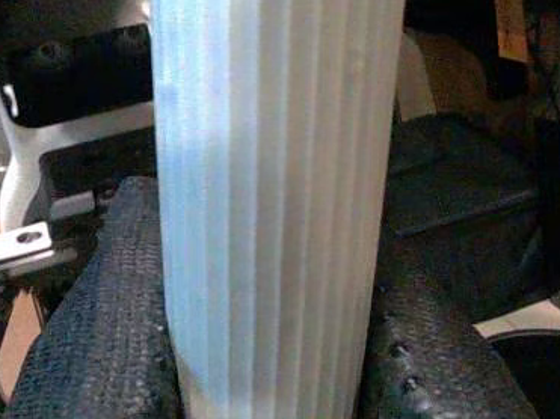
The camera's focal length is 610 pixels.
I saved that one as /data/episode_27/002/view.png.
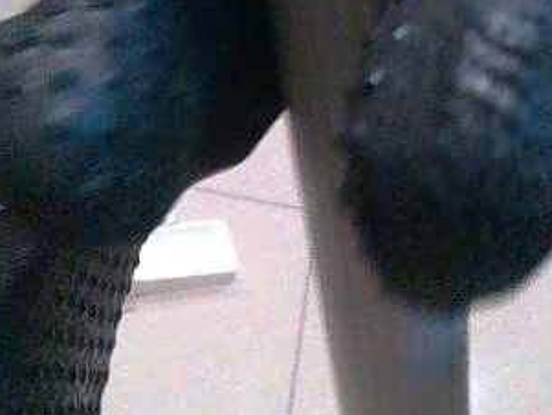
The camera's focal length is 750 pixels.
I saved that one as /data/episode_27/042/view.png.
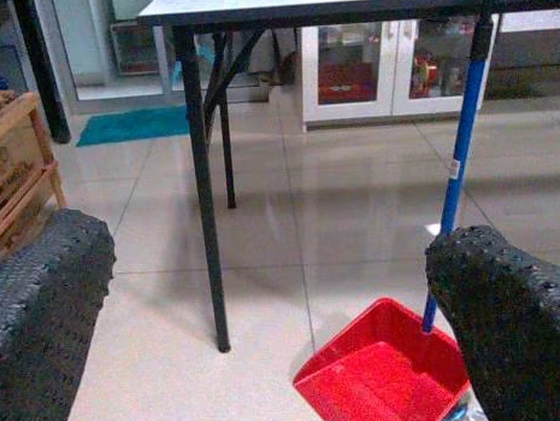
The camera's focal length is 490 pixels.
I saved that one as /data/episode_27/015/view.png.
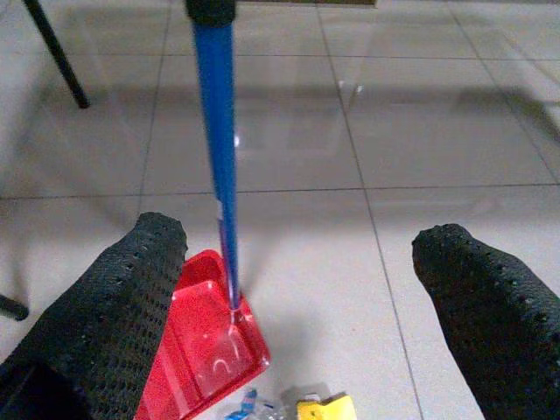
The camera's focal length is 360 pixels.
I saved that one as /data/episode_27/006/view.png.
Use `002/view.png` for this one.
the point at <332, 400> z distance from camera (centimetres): 6.6
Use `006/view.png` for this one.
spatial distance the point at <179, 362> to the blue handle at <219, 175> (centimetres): 54.4
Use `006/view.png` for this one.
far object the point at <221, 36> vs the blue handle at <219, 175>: blue handle at <219, 175>
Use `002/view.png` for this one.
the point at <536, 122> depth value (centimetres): 101.2
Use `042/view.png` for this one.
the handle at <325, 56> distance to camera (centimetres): 6.9
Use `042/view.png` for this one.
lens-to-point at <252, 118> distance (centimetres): 7.0
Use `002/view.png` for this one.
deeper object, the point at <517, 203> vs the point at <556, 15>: point at <517, 203>
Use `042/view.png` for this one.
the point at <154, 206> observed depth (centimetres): 6.1
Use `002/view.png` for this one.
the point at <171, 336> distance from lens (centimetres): 6.2
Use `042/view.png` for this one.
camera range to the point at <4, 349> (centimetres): 6.6
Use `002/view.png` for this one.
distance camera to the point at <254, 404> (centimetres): 6.3
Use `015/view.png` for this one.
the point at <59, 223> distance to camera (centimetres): 8.7
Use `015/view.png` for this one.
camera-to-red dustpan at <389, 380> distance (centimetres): 100.2
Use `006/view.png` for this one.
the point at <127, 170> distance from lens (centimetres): 88.0
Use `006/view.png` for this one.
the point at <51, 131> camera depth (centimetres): 92.7
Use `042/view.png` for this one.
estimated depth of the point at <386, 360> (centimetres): 11.5
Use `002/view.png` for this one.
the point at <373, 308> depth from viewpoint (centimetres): 6.8
